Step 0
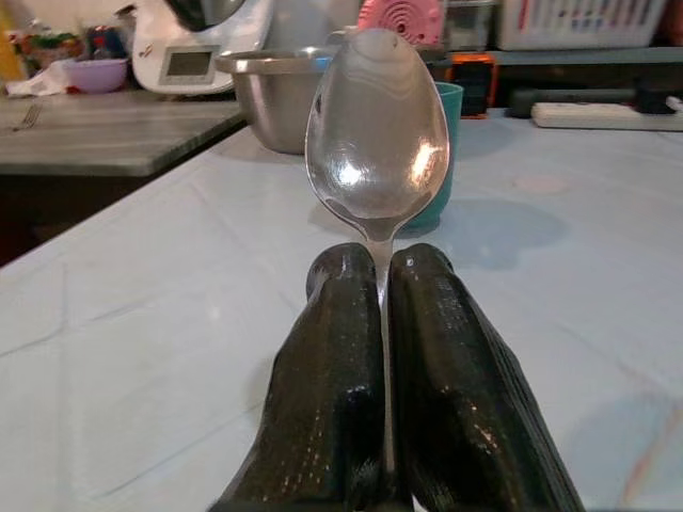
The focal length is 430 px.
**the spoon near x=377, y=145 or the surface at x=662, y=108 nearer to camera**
spoon near x=377, y=145

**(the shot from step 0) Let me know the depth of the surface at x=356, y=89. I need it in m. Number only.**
0.12

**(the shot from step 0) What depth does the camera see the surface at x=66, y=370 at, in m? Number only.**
0.19

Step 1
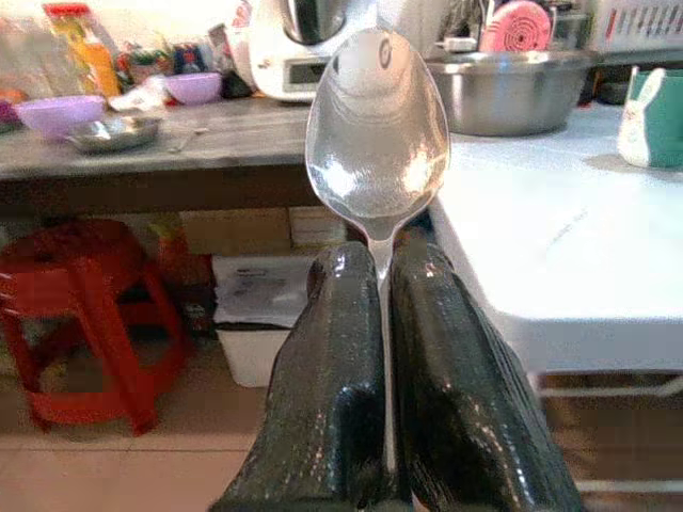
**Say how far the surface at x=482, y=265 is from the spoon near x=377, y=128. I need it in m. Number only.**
0.21

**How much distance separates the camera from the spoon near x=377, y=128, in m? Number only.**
0.12

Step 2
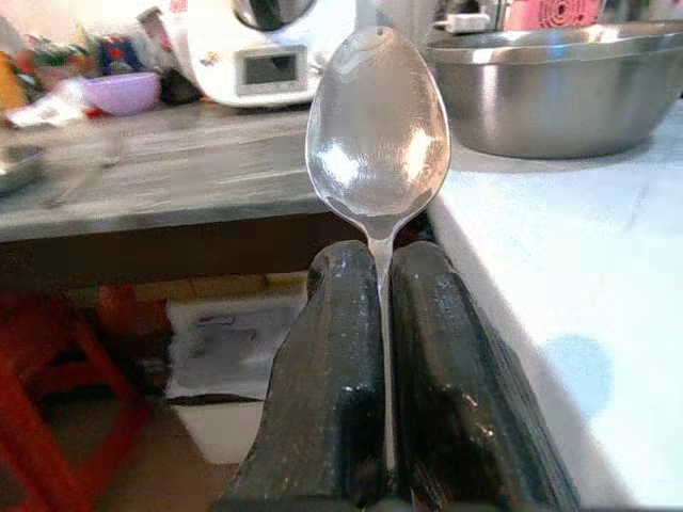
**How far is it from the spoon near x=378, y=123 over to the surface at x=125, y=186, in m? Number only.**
0.41

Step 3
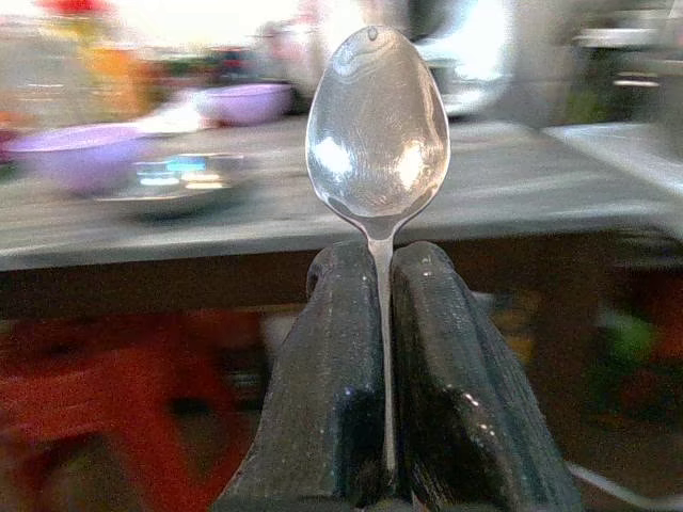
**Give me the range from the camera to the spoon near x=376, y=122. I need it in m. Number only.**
0.12

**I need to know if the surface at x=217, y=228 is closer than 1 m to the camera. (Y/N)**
Y.

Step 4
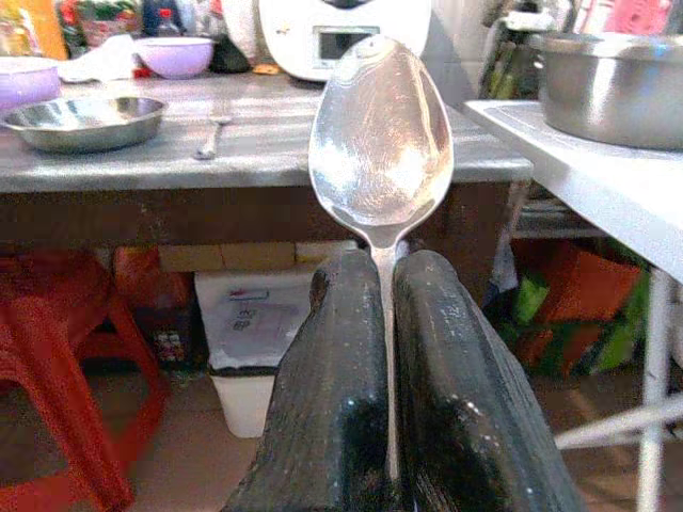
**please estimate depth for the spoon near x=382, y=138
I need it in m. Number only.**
0.12

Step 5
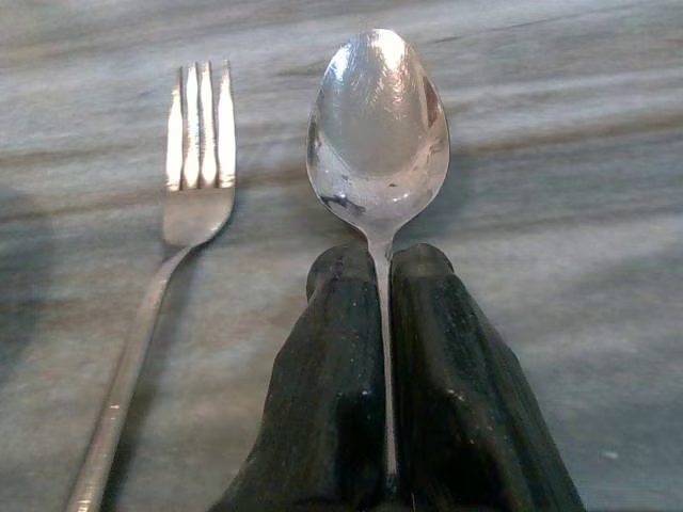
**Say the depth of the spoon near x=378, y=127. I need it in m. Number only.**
0.12

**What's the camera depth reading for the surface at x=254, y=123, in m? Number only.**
0.16

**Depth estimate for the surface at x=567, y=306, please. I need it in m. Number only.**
0.10

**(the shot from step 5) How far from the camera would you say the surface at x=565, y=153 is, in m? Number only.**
0.13

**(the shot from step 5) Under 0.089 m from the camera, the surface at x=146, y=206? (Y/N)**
N.

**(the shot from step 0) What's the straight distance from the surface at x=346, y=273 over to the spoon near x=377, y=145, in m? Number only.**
0.05

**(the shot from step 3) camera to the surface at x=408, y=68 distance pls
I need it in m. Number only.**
0.12

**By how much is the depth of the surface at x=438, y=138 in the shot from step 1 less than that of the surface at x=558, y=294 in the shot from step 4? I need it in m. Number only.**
0.83

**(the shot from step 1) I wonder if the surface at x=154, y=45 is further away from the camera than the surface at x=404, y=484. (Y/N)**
Y.

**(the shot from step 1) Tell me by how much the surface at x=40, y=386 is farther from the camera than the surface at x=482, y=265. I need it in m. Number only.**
0.77

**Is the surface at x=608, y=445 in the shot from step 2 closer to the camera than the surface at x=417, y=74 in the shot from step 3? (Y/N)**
N.

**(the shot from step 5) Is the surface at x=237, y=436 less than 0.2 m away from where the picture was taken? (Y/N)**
Y.

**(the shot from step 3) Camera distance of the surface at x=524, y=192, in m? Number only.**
0.46

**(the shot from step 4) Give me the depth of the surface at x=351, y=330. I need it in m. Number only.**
0.07

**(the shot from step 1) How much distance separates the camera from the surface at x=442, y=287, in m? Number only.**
0.07

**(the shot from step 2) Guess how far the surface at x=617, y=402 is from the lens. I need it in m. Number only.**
0.16

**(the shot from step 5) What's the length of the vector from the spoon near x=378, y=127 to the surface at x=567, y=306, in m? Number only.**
0.07

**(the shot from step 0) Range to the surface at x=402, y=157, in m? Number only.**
0.12

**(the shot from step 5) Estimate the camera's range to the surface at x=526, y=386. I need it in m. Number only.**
0.07

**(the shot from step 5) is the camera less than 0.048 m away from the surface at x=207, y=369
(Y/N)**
N.

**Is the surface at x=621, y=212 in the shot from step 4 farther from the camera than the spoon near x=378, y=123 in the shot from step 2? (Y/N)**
Y.

